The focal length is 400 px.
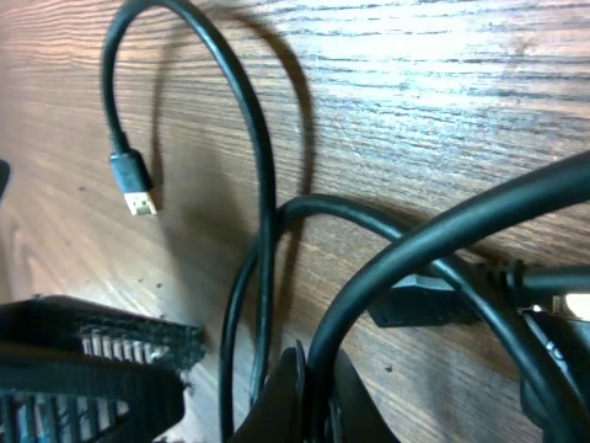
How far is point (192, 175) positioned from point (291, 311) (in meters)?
0.073

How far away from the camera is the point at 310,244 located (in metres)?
0.126

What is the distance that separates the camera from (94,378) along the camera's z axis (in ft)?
0.363

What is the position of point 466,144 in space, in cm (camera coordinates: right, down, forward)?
(3.7, -1.7, 8.4)

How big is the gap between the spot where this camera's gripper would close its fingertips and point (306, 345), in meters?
0.043

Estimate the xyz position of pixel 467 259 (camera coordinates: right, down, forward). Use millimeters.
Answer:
(39, 9, 88)

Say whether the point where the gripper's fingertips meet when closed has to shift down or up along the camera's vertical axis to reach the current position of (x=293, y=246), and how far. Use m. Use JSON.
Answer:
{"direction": "up", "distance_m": 0.026}

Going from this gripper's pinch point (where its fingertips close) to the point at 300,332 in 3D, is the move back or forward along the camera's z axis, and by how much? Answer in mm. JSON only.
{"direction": "forward", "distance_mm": 44}

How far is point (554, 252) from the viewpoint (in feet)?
0.247

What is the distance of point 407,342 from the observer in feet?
0.347

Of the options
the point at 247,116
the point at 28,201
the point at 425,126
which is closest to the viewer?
the point at 425,126

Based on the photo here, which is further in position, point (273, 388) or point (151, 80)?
point (151, 80)

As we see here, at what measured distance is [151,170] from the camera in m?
0.199

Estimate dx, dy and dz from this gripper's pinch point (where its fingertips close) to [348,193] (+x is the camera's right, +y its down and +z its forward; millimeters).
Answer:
(10, -42, 16)

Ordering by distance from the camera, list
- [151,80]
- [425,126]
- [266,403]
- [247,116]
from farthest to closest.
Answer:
[151,80] → [247,116] → [425,126] → [266,403]

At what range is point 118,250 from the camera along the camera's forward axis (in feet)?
0.837

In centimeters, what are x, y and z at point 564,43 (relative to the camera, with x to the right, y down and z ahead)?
(4.8, -3.2, 6.8)

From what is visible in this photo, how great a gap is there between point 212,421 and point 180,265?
0.082 metres

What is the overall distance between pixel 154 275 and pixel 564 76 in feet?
0.674

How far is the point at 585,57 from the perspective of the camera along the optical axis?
0.066 m

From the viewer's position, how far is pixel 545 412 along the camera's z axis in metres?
0.072

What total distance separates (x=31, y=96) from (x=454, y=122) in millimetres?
364

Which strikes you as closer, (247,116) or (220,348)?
(247,116)

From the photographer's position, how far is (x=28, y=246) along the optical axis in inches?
18.60

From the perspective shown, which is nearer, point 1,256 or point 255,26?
point 255,26

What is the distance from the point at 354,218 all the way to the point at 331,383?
0.142 feet

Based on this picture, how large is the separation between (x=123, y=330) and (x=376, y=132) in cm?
15.0
